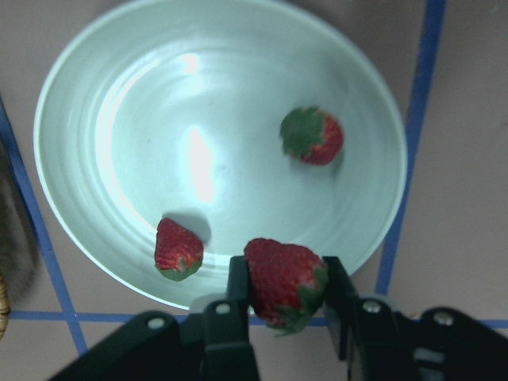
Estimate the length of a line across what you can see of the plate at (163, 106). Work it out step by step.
True span: about 19.0 cm
Opposite edges: (40, 181), (394, 105)
Apparent span = sqrt((394 - 40)^2 + (181 - 105)^2) = 362 px
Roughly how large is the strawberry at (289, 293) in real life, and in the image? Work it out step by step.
True span: about 3.3 cm
Opposite edges: (283, 244), (295, 332)
Apparent span = sqrt((295 - 283)^2 + (332 - 244)^2) = 89 px
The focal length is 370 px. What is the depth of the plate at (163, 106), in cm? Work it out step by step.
Distance = focal length * true span / apparent span = 370 * 19.0 / 362 = 19.4 cm
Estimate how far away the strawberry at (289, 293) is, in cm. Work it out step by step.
Distance = focal length * true span / apparent span = 370 * 3.3 / 89 = 13.7 cm
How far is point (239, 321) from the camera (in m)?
0.11
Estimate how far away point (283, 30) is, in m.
0.18
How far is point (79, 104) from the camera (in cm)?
19.5
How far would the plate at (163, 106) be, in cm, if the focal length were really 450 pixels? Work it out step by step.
Distance = focal length * true span / apparent span = 450 * 19.0 / 362 = 23.6 cm
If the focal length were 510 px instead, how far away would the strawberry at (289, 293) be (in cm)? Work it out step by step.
Distance = focal length * true span / apparent span = 510 * 3.3 / 89 = 18.9 cm
